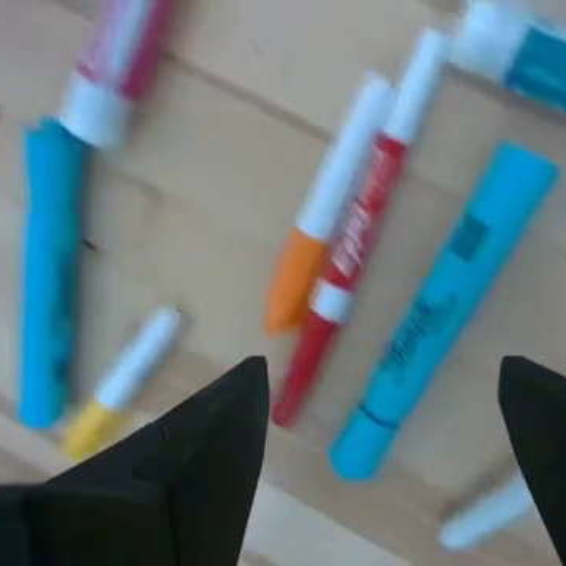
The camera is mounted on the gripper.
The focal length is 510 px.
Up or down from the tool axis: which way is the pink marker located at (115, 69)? up
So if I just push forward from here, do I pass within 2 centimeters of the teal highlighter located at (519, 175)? nope
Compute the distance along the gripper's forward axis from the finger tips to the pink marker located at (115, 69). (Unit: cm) 7.2 centimeters
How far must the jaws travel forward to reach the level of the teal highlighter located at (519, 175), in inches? 1.6 inches
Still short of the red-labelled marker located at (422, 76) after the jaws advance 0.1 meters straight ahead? nope
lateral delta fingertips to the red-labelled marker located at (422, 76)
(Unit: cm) 1.4 centimeters right
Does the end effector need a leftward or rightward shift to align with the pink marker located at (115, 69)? left
